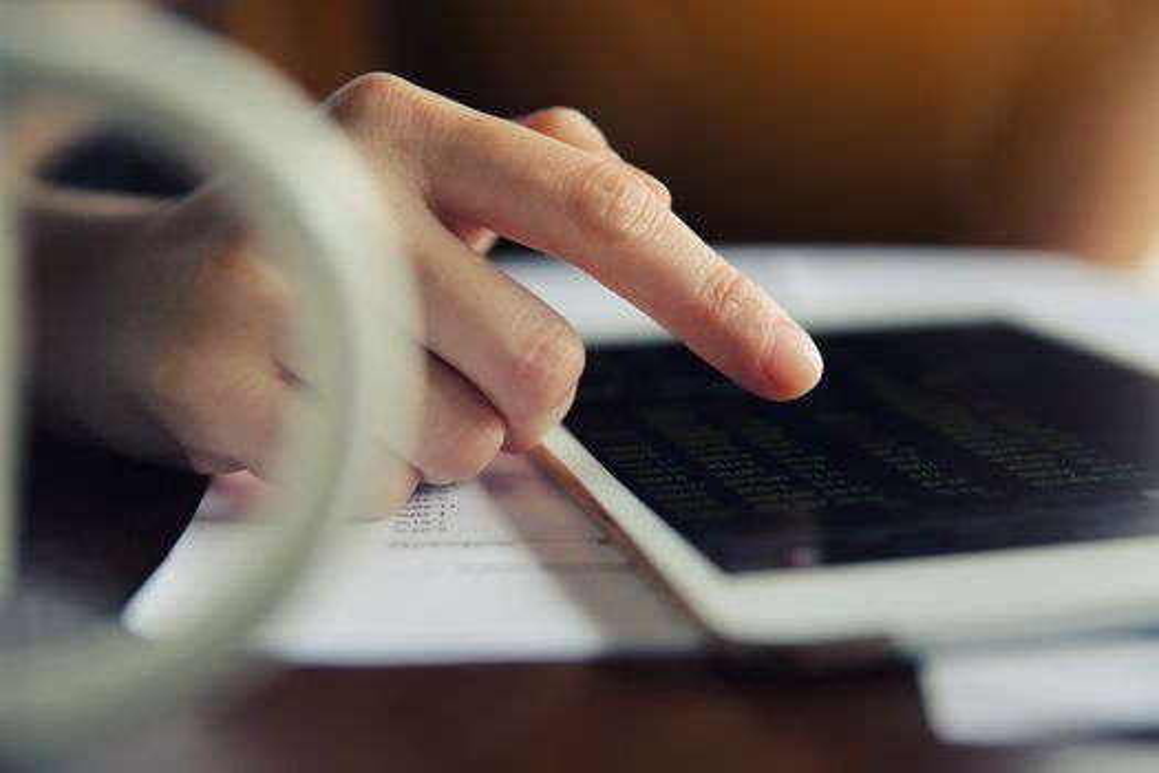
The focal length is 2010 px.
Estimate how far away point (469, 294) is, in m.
0.396
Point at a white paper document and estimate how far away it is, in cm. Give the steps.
Position in the image: (444, 581)
Edge pixels: (135, 599), (652, 586)
Apparent size = √((652 - 135)² + (599 - 586)²) = 517 px
Physical size ≈ 9.5 cm
Distance = focal length × physical size / apparent size = 2010 × 9.5 / 517 = 36.9 cm
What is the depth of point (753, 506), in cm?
38.6
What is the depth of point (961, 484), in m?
0.397
